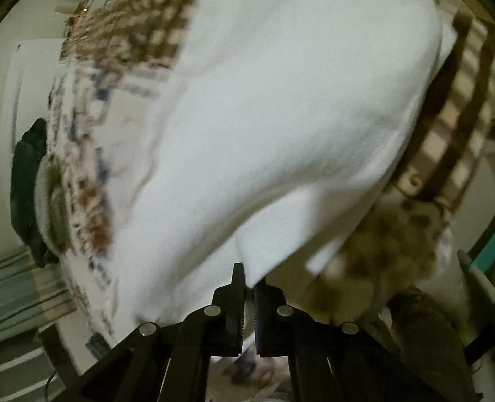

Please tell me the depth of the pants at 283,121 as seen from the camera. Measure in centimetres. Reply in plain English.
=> Depth: 10.5 cm.
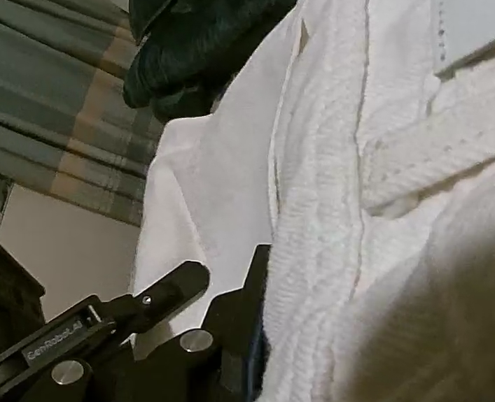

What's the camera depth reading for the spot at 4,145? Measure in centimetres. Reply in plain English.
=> I'd estimate 138.2 cm.
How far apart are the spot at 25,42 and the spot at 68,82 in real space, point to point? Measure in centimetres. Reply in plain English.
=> It comes to 28.2 cm.
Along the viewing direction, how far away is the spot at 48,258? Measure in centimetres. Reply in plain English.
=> The spot at 48,258 sits about 141.5 cm away.
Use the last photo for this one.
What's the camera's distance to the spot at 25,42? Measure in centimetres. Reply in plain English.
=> 156.4 cm.
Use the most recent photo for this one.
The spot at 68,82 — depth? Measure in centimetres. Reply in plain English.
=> Maybe 159.4 cm.
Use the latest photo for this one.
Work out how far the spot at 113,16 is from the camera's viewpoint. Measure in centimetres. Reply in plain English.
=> I'd estimate 175.9 cm.
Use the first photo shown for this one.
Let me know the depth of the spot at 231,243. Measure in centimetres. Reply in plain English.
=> Somewhere near 13.1 cm.
